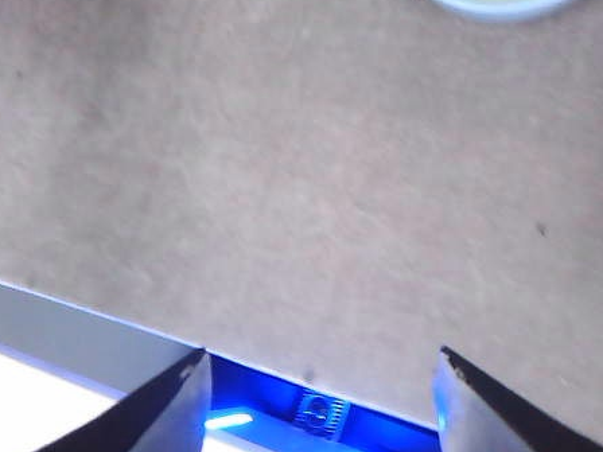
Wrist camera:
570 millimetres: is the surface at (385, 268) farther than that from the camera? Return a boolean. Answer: false
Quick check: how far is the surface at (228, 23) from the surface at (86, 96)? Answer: roughly 118 millimetres
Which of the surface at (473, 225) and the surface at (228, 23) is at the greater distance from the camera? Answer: the surface at (228, 23)
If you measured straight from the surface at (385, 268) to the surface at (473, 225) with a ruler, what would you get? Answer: roughly 58 millimetres
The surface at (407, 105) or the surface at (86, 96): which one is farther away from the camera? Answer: the surface at (86, 96)
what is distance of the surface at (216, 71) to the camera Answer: roughly 419 millimetres
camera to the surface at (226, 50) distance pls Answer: roughly 419 millimetres
